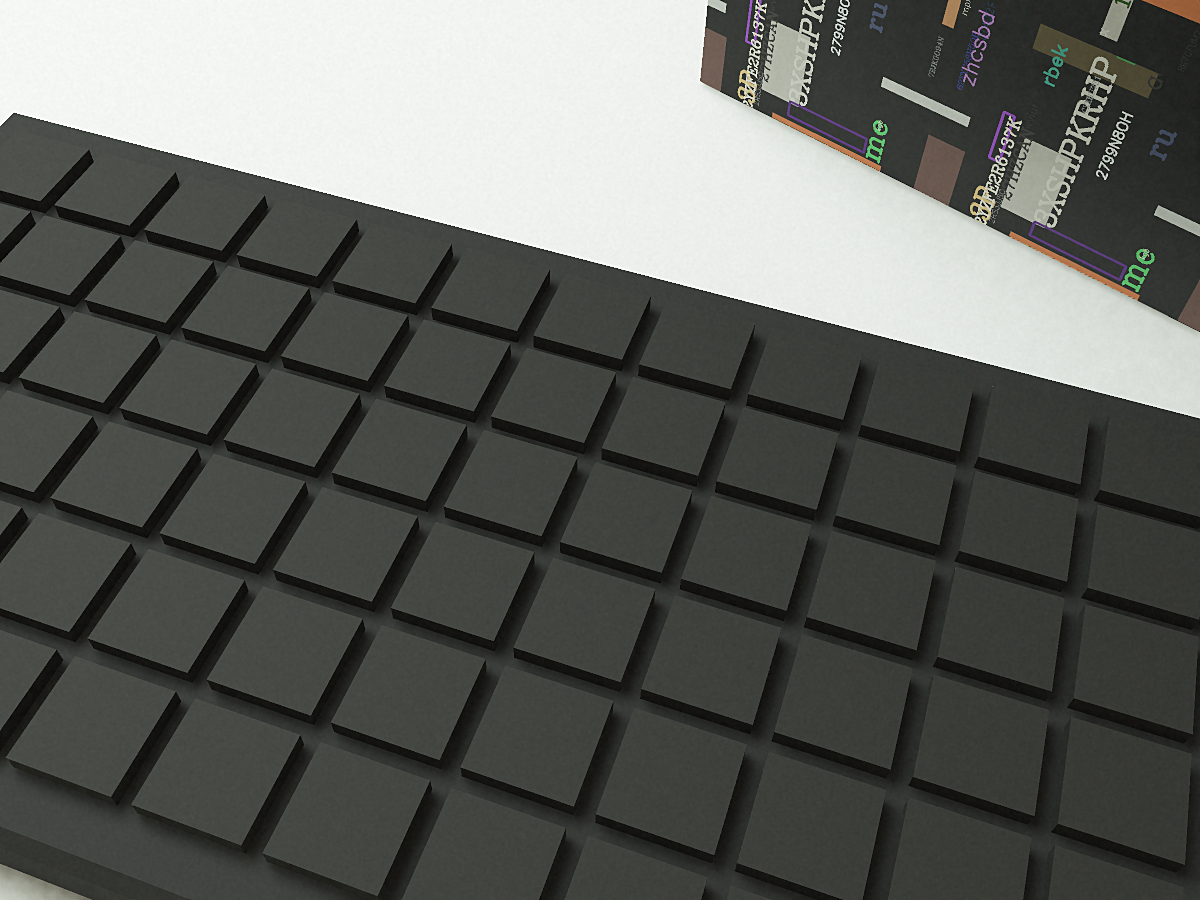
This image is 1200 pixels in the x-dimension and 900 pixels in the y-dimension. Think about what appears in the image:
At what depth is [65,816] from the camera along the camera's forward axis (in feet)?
0.54

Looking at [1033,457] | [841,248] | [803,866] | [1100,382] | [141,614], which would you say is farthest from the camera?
[841,248]

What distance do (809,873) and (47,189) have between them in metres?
0.18

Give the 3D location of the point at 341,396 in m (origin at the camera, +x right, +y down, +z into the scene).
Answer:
(-0.042, -0.009, 0.204)

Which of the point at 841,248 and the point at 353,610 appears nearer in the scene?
the point at 353,610

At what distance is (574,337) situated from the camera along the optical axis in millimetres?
213

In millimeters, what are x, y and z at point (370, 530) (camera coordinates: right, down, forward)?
(-35, 12, 188)

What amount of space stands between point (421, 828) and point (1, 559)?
0.08m

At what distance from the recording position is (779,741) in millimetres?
171

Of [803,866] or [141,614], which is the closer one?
[803,866]

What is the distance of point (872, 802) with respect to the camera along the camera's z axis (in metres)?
0.16

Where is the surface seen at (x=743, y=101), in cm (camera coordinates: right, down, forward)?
(3.2, -7.8, 27.9)

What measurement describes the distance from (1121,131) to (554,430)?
0.384 feet

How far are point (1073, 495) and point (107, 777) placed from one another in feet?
0.49

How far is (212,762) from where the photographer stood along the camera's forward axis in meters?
0.17

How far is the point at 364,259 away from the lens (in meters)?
0.22

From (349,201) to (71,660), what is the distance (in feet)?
0.33

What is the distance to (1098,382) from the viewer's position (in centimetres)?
23.2

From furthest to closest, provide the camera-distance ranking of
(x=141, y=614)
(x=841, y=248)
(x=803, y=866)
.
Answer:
1. (x=841, y=248)
2. (x=141, y=614)
3. (x=803, y=866)

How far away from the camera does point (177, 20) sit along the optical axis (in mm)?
296

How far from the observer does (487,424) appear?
0.20 m

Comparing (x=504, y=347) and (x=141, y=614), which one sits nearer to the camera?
(x=141, y=614)

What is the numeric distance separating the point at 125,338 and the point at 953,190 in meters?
0.16
